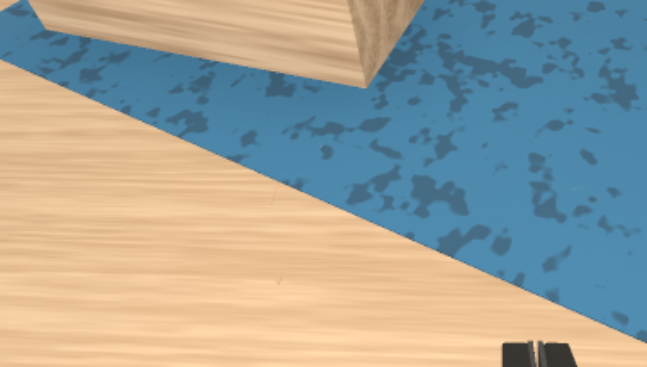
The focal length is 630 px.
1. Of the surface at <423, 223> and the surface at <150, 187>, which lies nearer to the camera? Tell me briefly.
The surface at <423, 223> is nearer.
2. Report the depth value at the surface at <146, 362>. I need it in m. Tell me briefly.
The surface at <146, 362> sits about 0.161 m away.
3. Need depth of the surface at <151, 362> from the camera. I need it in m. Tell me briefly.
0.161 m from the camera.
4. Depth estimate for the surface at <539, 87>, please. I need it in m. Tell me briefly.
I'd say 0.191 m.
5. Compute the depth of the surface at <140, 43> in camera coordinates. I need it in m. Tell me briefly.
0.245 m.
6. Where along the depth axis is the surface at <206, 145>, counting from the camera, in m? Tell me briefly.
The surface at <206, 145> sits about 0.205 m away.
